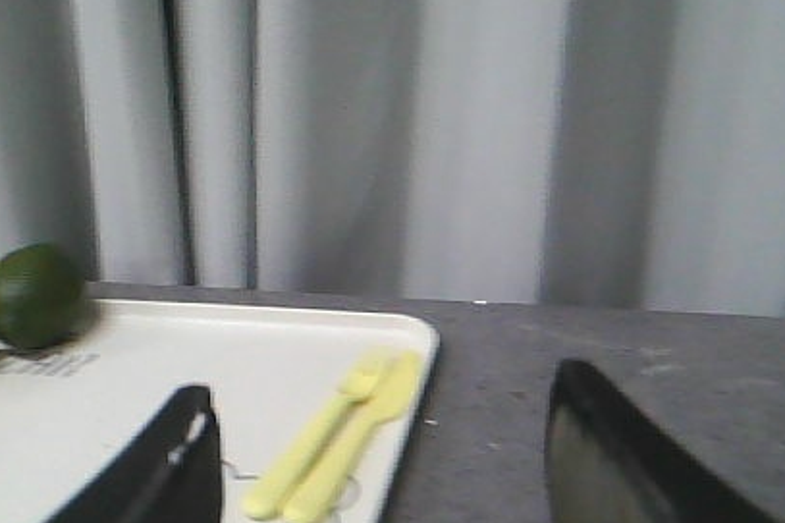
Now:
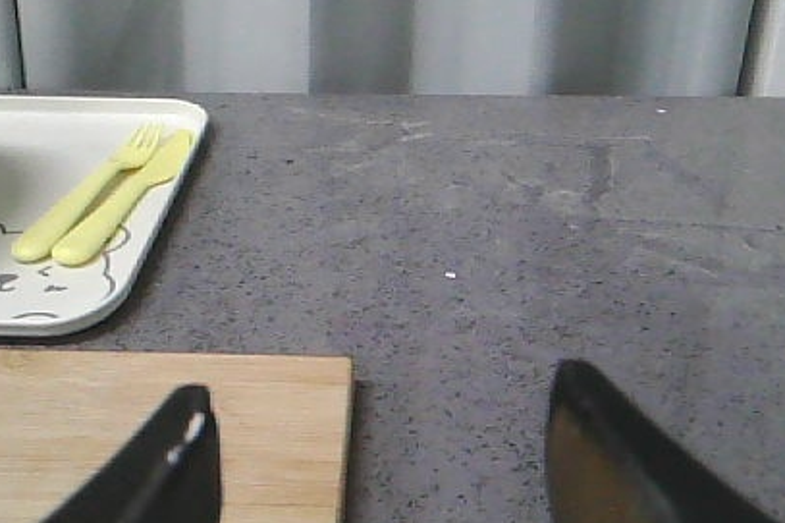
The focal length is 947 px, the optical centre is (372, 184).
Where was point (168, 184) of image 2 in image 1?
[398, 421]
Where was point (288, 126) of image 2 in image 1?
[517, 348]
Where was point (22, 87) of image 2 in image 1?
[253, 287]
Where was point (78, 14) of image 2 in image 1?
[308, 219]
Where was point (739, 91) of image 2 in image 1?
out of view
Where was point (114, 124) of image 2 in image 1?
[341, 340]
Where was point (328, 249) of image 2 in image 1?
hidden
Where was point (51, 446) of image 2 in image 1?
out of view
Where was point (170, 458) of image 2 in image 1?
on the gripper
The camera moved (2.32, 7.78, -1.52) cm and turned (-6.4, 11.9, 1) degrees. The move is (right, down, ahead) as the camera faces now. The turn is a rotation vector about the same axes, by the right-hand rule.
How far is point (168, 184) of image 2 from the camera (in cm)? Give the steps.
Same point in image 1: (398, 421)
Lens distortion: small
Without the rotation = (398, 421) rotated by (6.4, -11.9, -1) degrees = (204, 315)
Disparity in y = 315 - 184 = 131 px
Pixels from centre = 315 - 184 = 131 px
Depth = (focal length * move down - pixels from centre * move ahead) / disparity = (947 * 7.78 - 131 * (-1.52)) / 131 = (7367.66 - (-199.12)) / 131 = 7566.78 / 131 = 57.8 cm
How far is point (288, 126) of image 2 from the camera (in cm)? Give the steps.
Same point in image 1: (517, 348)
Lens distortion: small
Without the rotation = (517, 348) rotated by (6.4, -11.9, -1) degrees = (320, 238)
Disparity in y = 238 - 126 = 112 px
Pixels from centre = 238 - 184 = 54 px
Depth = (focal length * move down - pixels from centre * move ahead) / disparity = (947 * 7.78 - 54 * (-1.52)) / 112 = (7367.66 - (-82.08)) / 112 = 7449.74 / 112 = 66.5 cm
